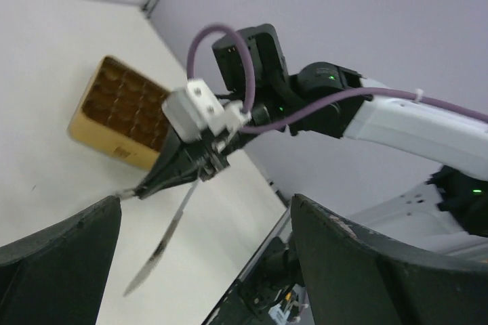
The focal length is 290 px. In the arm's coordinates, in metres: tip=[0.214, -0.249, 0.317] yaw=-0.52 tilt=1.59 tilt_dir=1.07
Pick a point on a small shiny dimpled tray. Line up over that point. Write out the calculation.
Small shiny dimpled tray: pixel (125, 98)
Spot straight below the gripper: (49, 319)
Error right in the picture ≈ -0.002 m
Error up in the picture ≈ 0.354 m
Picture right, in the arm's axes = (cos(yaw), sin(yaw)) = (cos(-0.52), sin(-0.52)) = (0.868, -0.497)
Picture up, in the arm's axes = (-sin(yaw), cos(yaw)) = (0.497, 0.868)
Move = error right × picture right + error up × picture up = -0.002 × (0.868, -0.497) + 0.354 × (0.497, 0.868) = (0.174, 0.308) m
Goal = tip + move = (0.214, -0.249) + (0.174, 0.308) = (0.388, 0.059) m
Length of the move = √(0.174² + 0.308²) = 0.354 m
Already lined up (within 0.02 m)? 0.354 ≥ 0.02, so no
